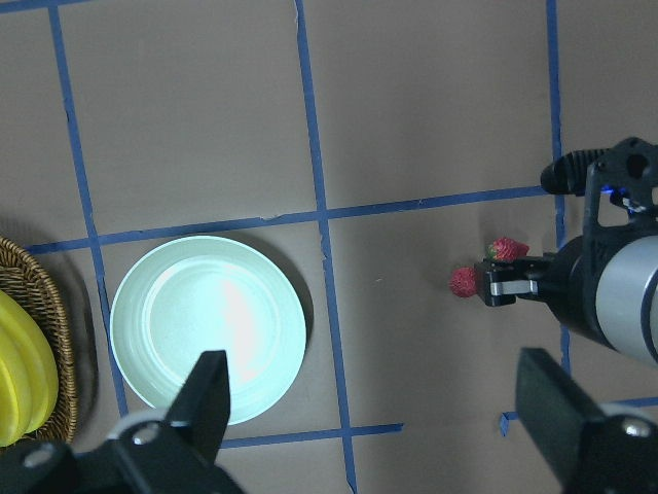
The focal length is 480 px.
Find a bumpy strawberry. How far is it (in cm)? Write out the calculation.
Pixel: (506, 249)
Opposite edges: (487, 249), (528, 249)
Span in pixels = 528 − 487 = 41 px
Real span ≈ 4.0 cm
Distance = focal length × real span / span in pixels = 480 × 4.0 / 41 = 46.8 cm
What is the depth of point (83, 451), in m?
0.528
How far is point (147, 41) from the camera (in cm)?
46.7
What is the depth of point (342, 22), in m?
0.462
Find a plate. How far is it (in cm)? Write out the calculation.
Pixel: (199, 293)
Opposite edges: (113, 306), (304, 347)
Span in pixels = √((304 − 113)² + (347 − 306)²) = 195 px
Real span ≈ 19.7 cm
Distance = focal length × real span / span in pixels = 480 × 19.7 / 195 = 48.5 cm
